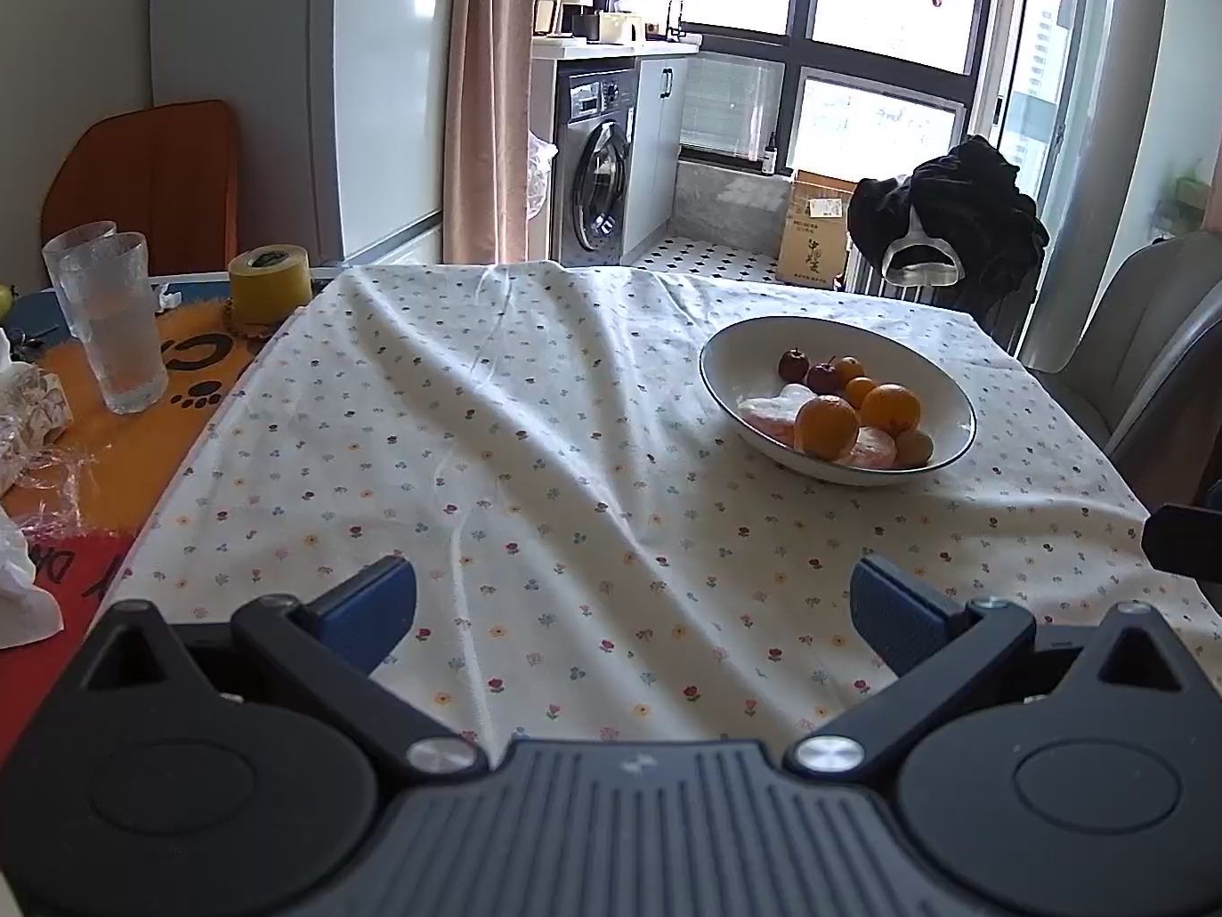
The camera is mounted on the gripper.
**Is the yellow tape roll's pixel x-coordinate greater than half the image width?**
no

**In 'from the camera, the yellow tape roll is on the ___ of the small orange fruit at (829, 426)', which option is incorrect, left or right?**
right

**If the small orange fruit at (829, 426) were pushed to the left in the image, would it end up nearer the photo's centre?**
yes

